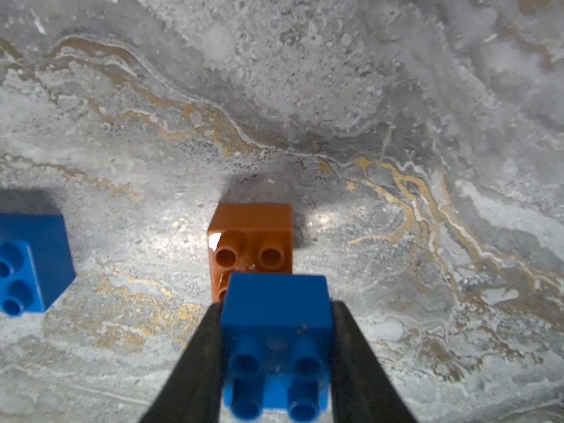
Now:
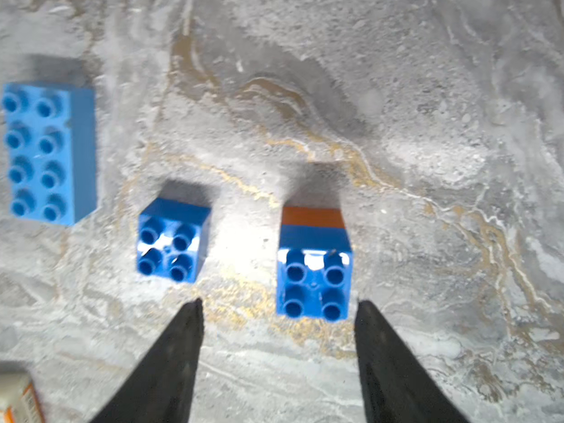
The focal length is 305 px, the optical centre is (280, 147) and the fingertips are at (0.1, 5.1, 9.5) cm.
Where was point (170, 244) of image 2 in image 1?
out of view
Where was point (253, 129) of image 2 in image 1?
[81, 106]
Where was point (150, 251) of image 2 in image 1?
out of view
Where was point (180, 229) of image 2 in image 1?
[1, 251]
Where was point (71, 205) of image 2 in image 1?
out of view
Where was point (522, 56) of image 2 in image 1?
out of view
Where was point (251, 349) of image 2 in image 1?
[160, 370]
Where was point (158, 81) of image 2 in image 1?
out of view
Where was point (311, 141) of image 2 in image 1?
[158, 108]
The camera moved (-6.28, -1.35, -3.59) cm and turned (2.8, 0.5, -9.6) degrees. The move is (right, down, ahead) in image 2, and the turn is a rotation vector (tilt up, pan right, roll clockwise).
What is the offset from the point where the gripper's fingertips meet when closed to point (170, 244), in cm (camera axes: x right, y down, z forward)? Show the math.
In image 1: out of view, so can't triangulate
Depth ≈ 15.2 cm
Right of the camera ≈ -5.5 cm
Down from the camera ≈ 4.5 cm
Offset = (right, down, depth) - fingertips = (-5.5, 4.5, 15.2) - (0.1, 5.1, 9.5) = (-5.6, -0.6, 5.7) cm
Between the fingers? no
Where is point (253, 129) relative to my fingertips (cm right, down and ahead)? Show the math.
In image 1: (81, 106)
Lens distortion: small
Without the rotation = (81, 106) rotated by (-2.8, -0.5, 9.6) degrees = (87, 88)
Shift in x = 87 - 253 = -166 px
Pixels from centre = 87 - 280 = -193 px
Depth = (focal length * move right - pixels from centre * move ahead) / shift = (305 * (-6.28) - (-193) * (-3.59)) / (-166) = (-1915.4 - 692.87) / (-166) = -2608.27 / (-166) = 15.7 cm
Right of the camera = (x - centre x) * depth / focal length = (253 - 280) * 15.7 / 305 = -1.4 cm
Down from the camera = (y - centre y) * depth / focal length = (129 - 147) * 15.7 / 305 = -0.9 cm
Offset = (right, down, depth) - fingertips = (-1.4, -0.9, 15.7) - (0.1, 5.1, 9.5) = (-1.5, -6.0, 6.2) cm
Between the fingers? no
